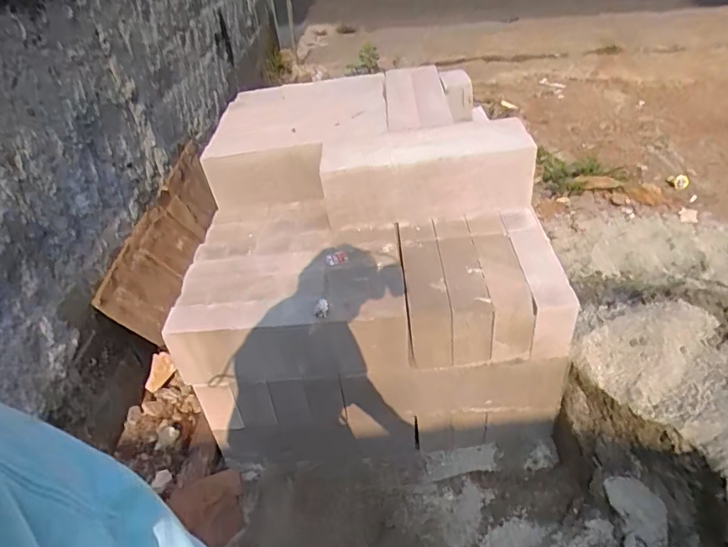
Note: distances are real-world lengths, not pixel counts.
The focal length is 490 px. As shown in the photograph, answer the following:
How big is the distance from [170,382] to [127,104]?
49.21 inches

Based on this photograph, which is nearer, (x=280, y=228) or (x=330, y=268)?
(x=330, y=268)

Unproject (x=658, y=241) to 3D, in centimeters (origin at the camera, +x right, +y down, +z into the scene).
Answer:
(129.4, -14.2, 215.4)

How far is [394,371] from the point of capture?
128.3 cm

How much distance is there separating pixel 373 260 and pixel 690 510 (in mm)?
909

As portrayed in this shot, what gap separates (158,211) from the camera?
2141 mm

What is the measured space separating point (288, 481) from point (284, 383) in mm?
401

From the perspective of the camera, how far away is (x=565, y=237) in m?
2.249

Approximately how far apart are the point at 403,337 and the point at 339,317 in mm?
167

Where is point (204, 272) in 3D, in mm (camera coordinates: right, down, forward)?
(-458, -4, 1405)

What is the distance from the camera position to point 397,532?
4.420ft

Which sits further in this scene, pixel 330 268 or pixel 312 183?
pixel 312 183

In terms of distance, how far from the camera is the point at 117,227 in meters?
1.875

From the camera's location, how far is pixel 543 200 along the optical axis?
8.524ft

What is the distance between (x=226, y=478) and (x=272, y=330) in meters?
0.628

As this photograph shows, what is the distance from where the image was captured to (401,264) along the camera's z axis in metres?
1.334

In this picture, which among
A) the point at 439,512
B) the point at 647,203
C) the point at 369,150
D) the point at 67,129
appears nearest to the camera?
the point at 439,512

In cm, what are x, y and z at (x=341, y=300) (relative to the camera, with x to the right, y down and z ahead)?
(-5.7, 7.0, 125.2)

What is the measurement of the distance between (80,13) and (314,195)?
5.512 feet

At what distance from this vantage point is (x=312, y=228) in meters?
1.549

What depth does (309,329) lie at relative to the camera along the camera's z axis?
1.183m

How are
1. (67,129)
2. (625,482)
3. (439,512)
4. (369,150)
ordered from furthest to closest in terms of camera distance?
(67,129) > (369,150) > (439,512) > (625,482)

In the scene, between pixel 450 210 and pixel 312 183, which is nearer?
pixel 450 210
